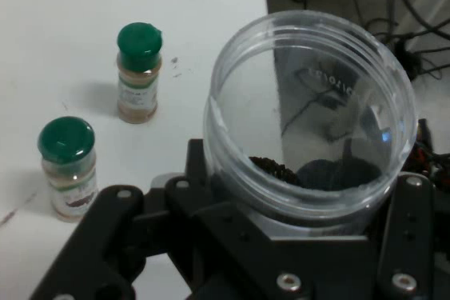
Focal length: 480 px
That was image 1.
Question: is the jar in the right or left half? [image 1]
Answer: left

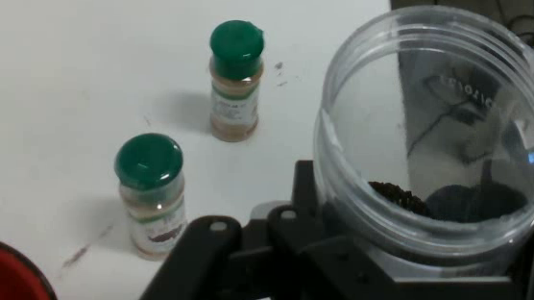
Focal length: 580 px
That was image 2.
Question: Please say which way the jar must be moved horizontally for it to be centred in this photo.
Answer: right

